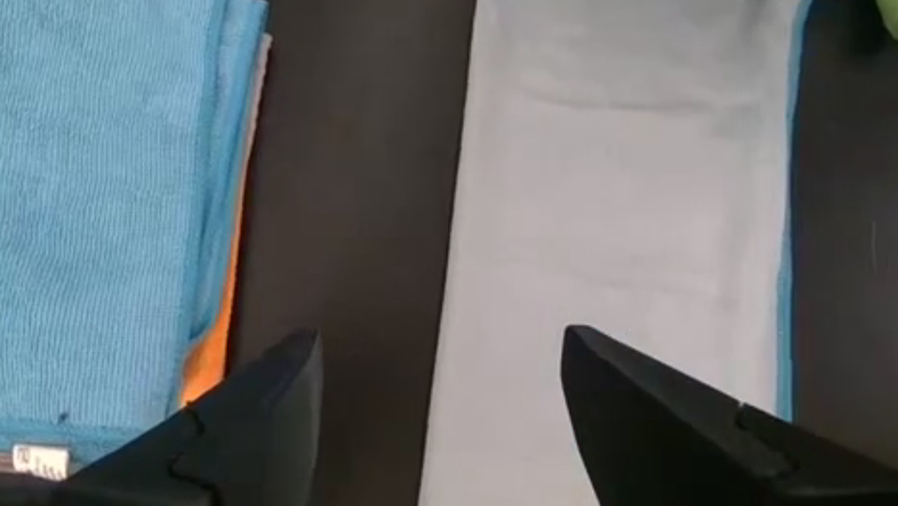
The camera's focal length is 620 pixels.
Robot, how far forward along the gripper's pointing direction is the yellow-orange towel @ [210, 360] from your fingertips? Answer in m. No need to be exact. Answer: 0.12 m.
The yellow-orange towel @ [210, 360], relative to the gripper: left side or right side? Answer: Going by the photo, left.
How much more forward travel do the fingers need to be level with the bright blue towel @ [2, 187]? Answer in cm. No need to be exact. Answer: About 14 cm along the axis.
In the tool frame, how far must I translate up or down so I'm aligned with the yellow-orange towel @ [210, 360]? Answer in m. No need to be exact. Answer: Move 0.07 m down.
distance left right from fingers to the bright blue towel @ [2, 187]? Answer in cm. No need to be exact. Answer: From here, 16 cm left.
